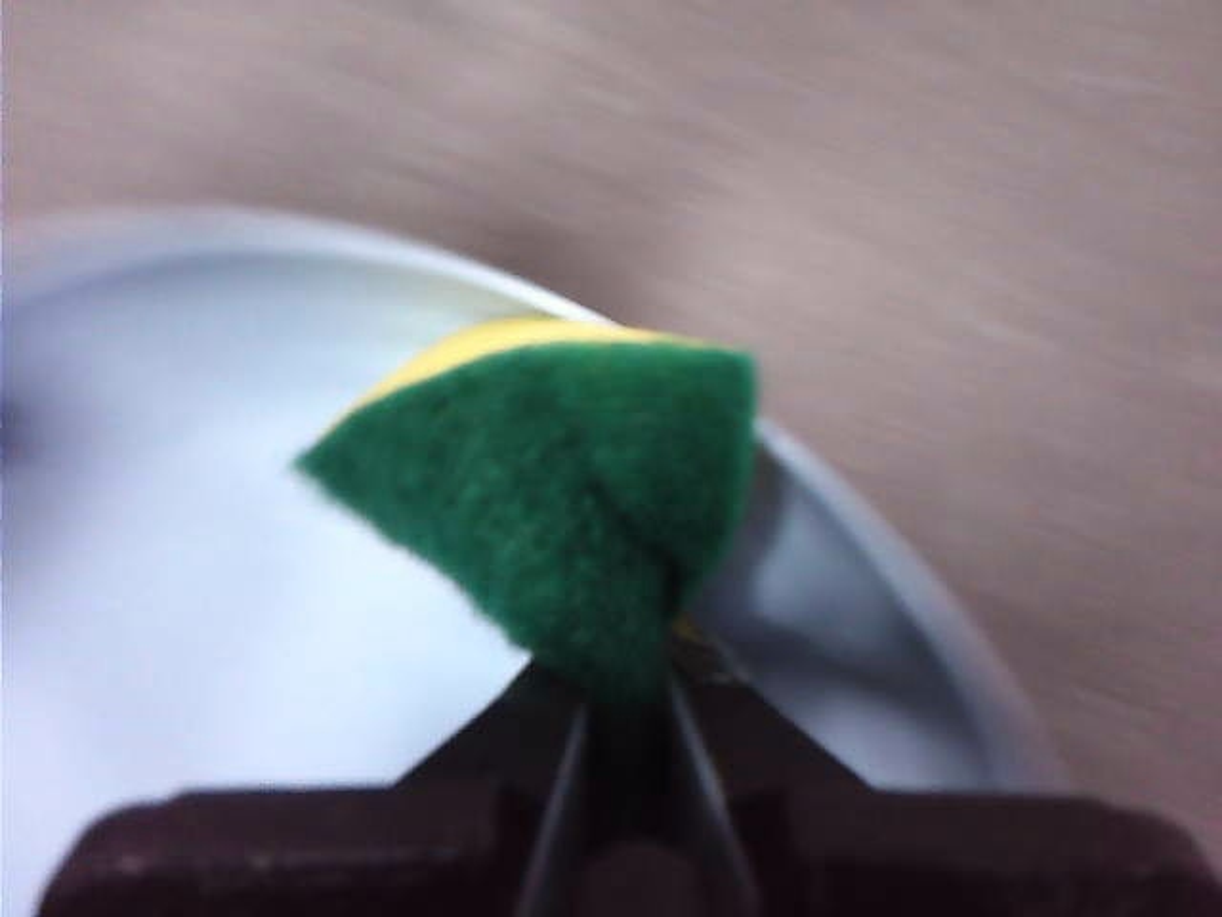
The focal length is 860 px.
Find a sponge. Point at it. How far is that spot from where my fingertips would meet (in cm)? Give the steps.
Where the fingertips would meet: at (625, 622), depth ≈ 13.4 cm
Sponge: at (562, 463), depth ≈ 10.3 cm
Forward = object depth − fingertip depth = 10.3 − 13.4 = -3.1 cm
Right of the fingertips ≈ -0.8 cm
Down from the fingertips ≈ -2.5 cm
Total distance = √(forward² + right² + down²) = √((-3.1)² + (-0.8)² + (-2.5)²) = 4.1 cm
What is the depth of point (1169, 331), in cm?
31.6
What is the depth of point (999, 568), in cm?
28.2
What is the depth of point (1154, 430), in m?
0.301
